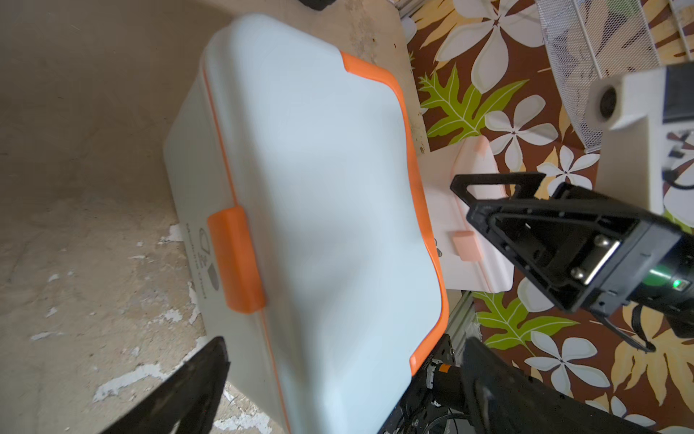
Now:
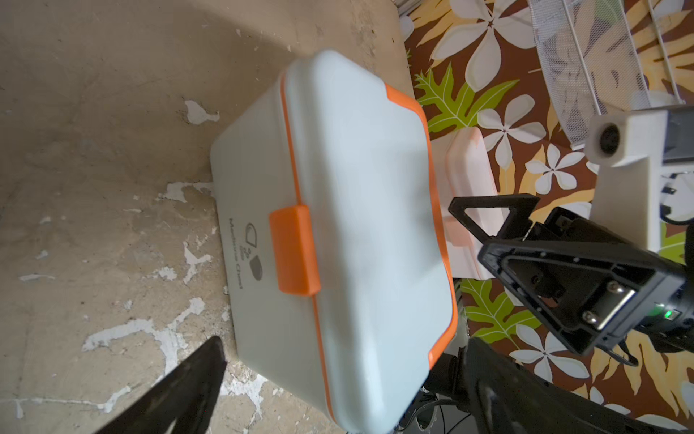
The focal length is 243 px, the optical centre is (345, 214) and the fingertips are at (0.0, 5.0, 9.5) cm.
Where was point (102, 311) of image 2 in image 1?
[111, 361]
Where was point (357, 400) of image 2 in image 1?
out of view
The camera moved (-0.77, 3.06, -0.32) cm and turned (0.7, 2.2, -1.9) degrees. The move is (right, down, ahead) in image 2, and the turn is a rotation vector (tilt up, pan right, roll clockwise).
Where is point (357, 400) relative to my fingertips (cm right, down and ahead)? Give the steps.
In image 1: out of view, so can't triangulate
Depth by eye ≈ 12.6 cm
Right of the camera ≈ 0.6 cm
Down from the camera ≈ 9.1 cm
Offset = (right, down, depth) − fingertips = (0.6, 9.1, 12.6) − (0.0, 5.0, 9.5) = (0.6, 4.1, 3.1) cm
If I closed now, would that point be between the fingertips? no
